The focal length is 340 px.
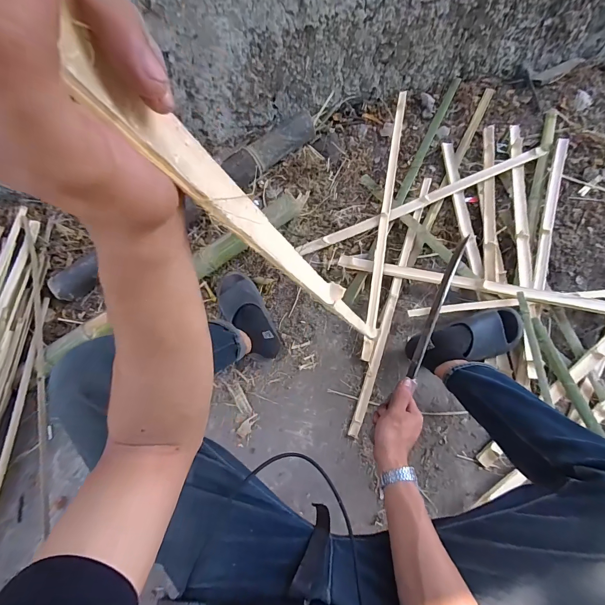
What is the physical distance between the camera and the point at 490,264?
0.95m

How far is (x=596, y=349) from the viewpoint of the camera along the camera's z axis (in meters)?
0.82

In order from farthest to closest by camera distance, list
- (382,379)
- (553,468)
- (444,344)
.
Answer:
1. (382,379)
2. (444,344)
3. (553,468)

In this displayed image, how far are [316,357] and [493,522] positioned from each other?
0.54 meters

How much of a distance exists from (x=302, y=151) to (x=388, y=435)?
2.858ft

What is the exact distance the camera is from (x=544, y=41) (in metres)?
1.10

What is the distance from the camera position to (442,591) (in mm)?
398

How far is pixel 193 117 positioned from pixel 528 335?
1.11 meters

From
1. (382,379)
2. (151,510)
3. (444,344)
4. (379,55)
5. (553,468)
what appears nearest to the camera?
(151,510)

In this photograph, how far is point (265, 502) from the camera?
487 millimetres

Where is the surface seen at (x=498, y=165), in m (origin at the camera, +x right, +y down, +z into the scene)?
(0.604, -0.424, 1.038)

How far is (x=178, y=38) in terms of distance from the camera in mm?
821

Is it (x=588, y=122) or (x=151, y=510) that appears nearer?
(x=151, y=510)

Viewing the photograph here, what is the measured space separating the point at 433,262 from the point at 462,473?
0.58m

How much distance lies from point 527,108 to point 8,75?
4.686 ft

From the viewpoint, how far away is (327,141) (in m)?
1.06

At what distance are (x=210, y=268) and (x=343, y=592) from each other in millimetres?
795

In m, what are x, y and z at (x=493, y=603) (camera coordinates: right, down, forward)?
(0.244, 0.384, 0.428)

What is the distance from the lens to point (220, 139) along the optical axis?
1096 millimetres

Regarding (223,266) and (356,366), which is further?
(223,266)

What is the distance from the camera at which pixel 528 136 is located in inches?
43.05

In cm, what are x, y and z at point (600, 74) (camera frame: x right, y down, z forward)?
(99.8, -76.5, 112.5)
